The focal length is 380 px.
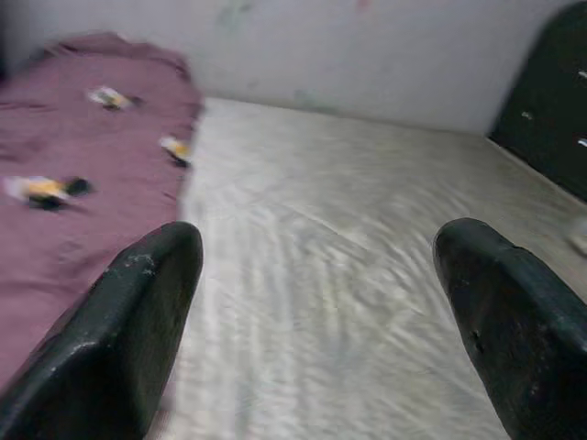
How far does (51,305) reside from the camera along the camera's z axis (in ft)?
1.588

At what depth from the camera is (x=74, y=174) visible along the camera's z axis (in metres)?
0.739

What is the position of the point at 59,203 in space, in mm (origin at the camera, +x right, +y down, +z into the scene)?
(-420, -29, 659)

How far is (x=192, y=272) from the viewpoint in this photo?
3.74 inches

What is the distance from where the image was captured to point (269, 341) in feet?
1.737

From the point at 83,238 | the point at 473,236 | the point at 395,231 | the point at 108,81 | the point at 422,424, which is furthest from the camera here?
the point at 108,81

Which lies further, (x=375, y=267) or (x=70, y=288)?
(x=375, y=267)

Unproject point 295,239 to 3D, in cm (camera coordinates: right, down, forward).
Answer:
(-0.2, 4.0, 74.0)

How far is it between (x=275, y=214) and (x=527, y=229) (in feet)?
2.227

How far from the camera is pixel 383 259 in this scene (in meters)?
0.740

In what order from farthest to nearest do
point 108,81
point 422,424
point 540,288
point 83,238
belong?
1. point 108,81
2. point 83,238
3. point 422,424
4. point 540,288

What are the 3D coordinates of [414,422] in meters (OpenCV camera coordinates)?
(0.148, 0.256, 0.469)

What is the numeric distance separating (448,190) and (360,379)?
0.748 meters

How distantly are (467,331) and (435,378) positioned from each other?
510 mm

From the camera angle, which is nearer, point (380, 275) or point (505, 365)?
point (505, 365)

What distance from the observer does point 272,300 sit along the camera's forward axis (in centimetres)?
59.6

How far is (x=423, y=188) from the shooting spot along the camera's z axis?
1.064m

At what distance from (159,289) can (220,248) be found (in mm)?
614

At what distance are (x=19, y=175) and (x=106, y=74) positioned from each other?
518 millimetres

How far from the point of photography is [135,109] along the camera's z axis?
3.384 feet

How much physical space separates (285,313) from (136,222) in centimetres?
30.5

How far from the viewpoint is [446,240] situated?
9.9 cm

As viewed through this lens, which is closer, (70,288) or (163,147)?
(70,288)
